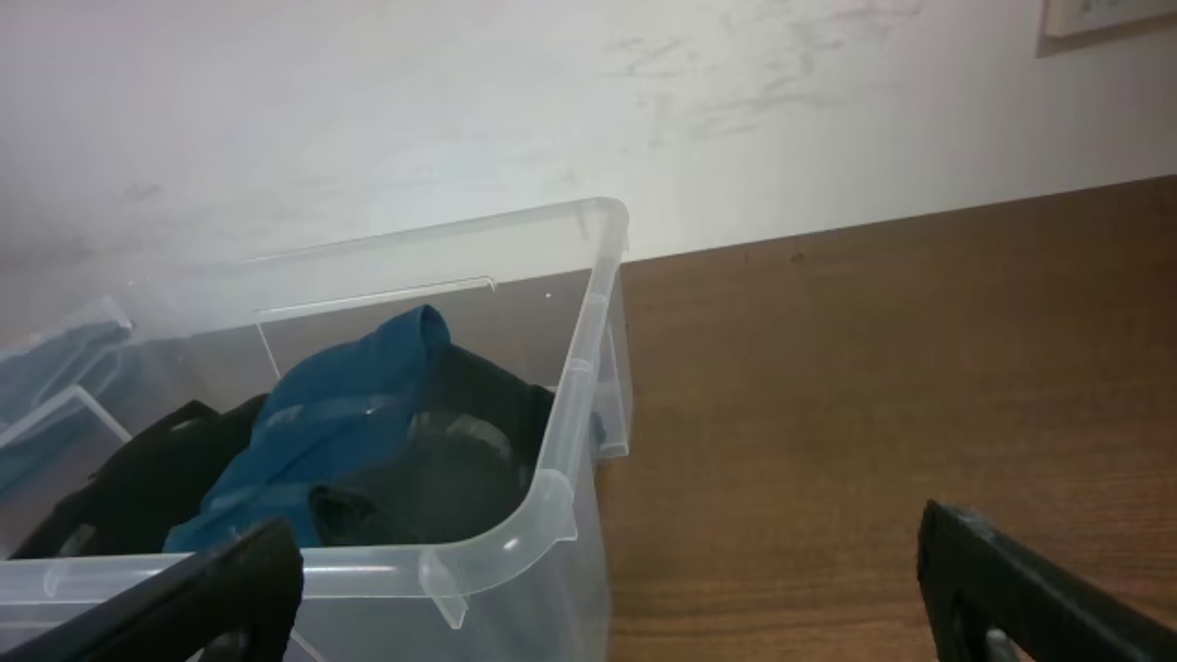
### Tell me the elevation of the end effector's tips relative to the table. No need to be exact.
approximately 0.18 m

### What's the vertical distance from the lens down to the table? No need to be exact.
approximately 0.25 m

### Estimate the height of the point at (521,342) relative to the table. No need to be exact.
approximately 0.05 m

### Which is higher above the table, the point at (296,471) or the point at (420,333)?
the point at (420,333)

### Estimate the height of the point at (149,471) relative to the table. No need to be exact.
approximately 0.06 m

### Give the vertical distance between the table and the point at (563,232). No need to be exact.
approximately 0.13 m

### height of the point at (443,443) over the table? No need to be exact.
approximately 0.08 m

